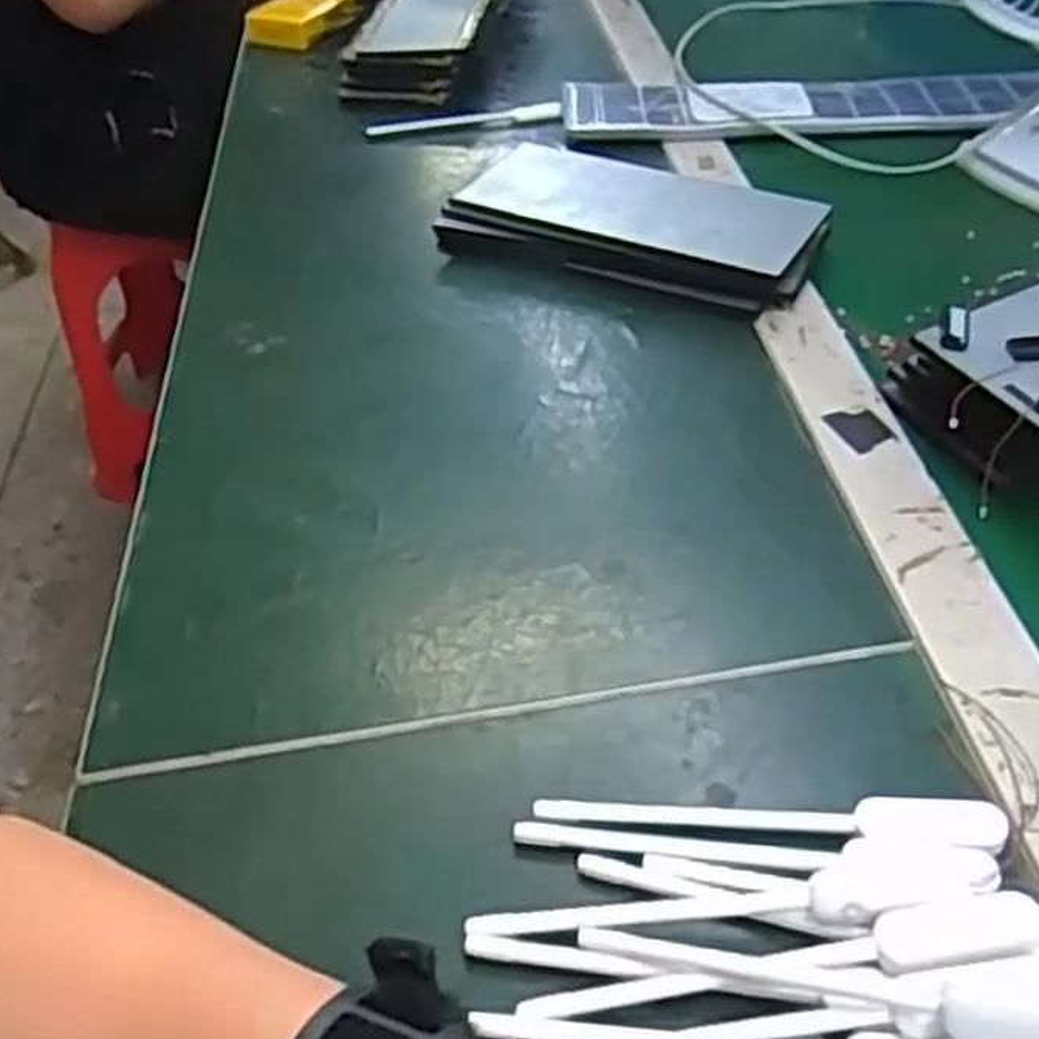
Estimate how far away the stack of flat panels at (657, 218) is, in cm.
65.1
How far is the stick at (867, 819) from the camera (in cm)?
35.8
